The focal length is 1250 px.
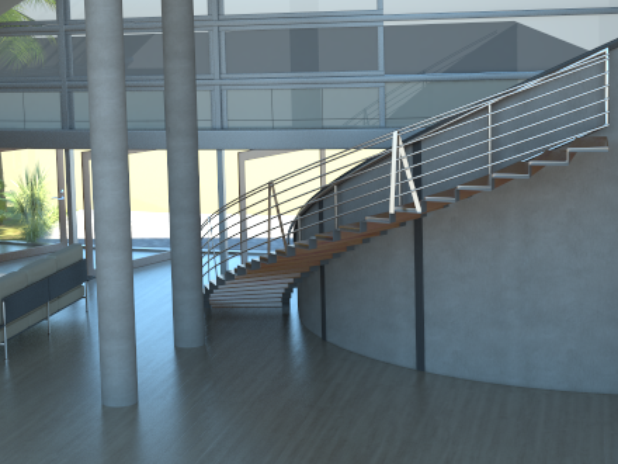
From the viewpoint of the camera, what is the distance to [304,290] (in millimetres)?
15889

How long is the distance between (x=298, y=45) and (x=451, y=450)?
835 centimetres

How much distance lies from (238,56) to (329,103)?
154 cm

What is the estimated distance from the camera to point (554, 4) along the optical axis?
1771cm

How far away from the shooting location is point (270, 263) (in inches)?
537

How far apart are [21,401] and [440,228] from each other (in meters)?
4.79

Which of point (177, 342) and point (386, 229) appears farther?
point (177, 342)

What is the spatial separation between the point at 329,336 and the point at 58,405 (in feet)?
12.1

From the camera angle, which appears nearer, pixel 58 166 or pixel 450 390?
pixel 450 390

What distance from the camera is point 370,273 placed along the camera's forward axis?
14288mm

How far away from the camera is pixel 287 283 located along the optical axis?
15563 millimetres

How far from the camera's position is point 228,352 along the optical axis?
48.7 feet

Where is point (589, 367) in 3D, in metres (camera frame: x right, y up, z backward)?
(2.84, -1.37, -13.04)

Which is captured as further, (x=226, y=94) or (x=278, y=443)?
(x=226, y=94)

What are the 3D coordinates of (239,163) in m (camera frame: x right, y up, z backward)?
(-1.02, 0.99, -18.13)

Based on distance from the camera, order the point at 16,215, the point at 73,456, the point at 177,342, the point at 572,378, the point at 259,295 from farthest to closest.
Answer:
the point at 16,215, the point at 259,295, the point at 177,342, the point at 572,378, the point at 73,456

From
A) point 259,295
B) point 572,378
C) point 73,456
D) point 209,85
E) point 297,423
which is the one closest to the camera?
point 73,456

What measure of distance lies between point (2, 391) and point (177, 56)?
430 cm

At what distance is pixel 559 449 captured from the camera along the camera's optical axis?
1146 centimetres

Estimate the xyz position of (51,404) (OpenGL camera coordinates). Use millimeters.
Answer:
(-2676, -1785, -12934)

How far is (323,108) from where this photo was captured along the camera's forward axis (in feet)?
60.1

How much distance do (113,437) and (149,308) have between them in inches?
208

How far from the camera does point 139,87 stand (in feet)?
61.9
